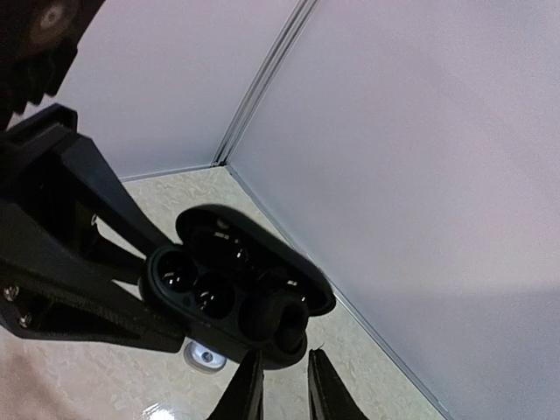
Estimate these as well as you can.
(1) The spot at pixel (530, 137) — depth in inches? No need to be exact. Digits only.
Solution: 15
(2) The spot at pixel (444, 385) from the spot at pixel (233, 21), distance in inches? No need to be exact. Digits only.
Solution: 37
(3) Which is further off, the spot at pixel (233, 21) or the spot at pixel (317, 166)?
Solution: spot at pixel (317, 166)
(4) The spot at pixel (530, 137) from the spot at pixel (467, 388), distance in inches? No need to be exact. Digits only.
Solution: 22
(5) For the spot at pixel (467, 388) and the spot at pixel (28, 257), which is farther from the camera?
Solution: spot at pixel (467, 388)
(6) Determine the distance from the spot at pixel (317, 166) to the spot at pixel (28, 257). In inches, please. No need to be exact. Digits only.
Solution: 25
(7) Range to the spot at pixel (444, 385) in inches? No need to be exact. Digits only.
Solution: 22
